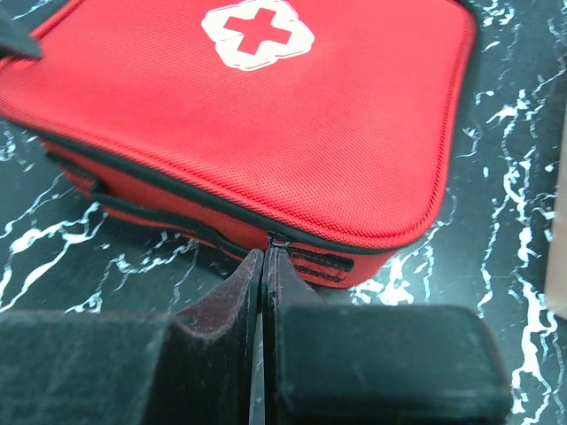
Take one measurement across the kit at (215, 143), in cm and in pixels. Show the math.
Real size ≈ 21.2 cm
Edge pixels: (42, 143), (450, 143)
Size in pixels = 450 - 42 = 408 px
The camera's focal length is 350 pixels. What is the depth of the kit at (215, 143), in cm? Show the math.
Distance = focal length * real size / size in pixels = 350 * 21.2 / 408 = 18.2 cm
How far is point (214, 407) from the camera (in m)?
0.062
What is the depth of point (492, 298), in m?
0.248
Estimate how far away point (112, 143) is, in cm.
16.4
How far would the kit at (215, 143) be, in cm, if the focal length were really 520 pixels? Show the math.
Distance = focal length * real size / size in pixels = 520 * 21.2 / 408 = 27.0 cm
